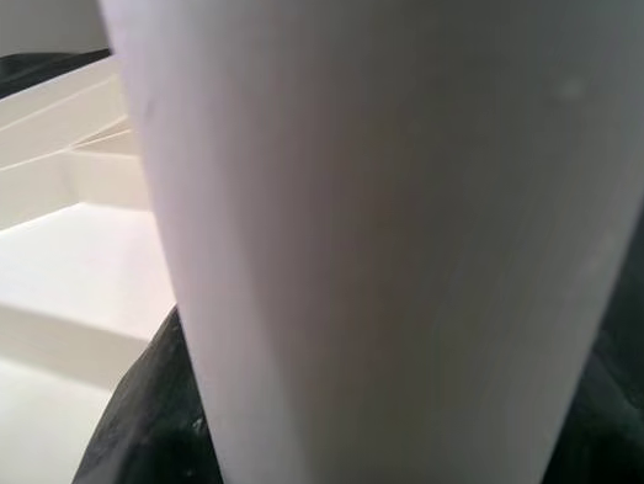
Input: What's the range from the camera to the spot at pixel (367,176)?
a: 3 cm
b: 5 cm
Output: b
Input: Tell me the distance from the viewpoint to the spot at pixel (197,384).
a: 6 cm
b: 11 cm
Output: a
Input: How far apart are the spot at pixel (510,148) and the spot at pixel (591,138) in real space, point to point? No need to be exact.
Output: 1 cm
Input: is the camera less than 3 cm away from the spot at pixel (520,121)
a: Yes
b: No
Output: b
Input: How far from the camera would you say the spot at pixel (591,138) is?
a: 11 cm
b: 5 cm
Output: b
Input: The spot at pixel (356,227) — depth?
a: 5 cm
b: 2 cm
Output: a
